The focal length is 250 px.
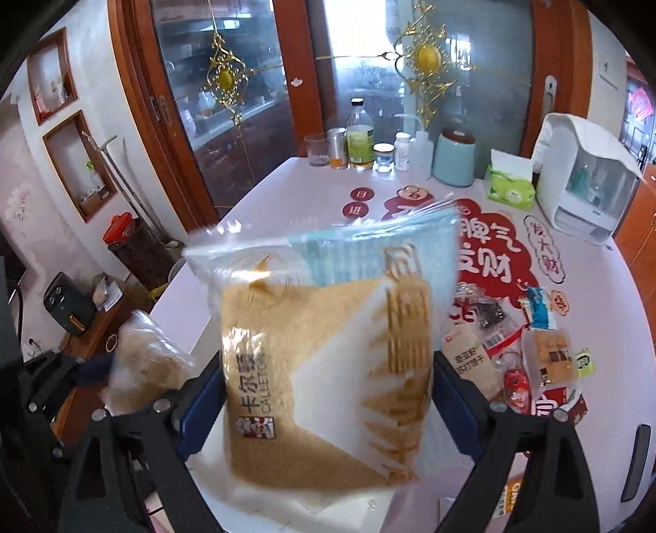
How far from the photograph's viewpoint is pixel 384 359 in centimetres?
9.2

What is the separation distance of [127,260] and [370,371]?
4.719 feet

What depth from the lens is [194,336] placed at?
356 mm

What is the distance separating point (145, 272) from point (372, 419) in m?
1.470

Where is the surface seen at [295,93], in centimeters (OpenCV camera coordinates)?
(-9.3, -50.6, 60.6)

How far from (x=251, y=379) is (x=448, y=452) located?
268mm

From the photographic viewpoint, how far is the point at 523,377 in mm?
222

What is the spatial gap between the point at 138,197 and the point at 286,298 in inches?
59.57

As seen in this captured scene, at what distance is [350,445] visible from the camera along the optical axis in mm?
80

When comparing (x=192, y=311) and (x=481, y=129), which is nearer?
(x=192, y=311)

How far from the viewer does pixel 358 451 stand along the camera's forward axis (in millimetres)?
79

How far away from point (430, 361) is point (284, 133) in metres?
0.863

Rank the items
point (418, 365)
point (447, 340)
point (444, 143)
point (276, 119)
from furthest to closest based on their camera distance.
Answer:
point (276, 119) → point (444, 143) → point (447, 340) → point (418, 365)

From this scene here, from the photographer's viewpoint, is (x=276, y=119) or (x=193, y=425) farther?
(x=276, y=119)

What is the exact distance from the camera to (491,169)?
510mm

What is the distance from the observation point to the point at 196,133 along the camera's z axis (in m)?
0.855

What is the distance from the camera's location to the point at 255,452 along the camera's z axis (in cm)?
7.8

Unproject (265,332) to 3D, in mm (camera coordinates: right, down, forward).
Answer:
(-25, 26, 96)

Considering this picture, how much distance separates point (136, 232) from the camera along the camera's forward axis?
1.008 m

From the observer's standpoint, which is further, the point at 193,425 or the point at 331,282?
the point at 331,282

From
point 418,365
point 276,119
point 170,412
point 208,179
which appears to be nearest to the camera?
point 170,412

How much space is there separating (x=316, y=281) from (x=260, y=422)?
6.4 cm

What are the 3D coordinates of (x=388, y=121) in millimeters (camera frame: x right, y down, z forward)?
(170, -416, 618)
